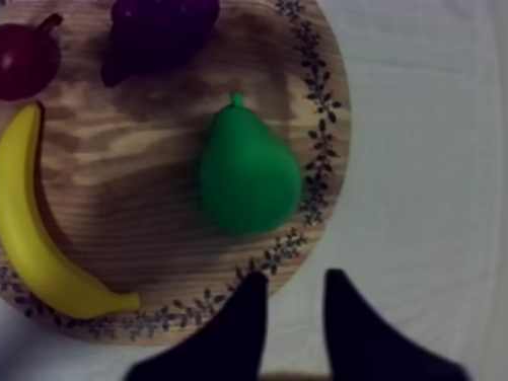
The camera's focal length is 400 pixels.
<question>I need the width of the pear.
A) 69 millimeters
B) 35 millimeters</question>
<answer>A) 69 millimeters</answer>
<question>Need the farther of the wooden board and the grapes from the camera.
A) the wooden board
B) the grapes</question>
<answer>A) the wooden board</answer>
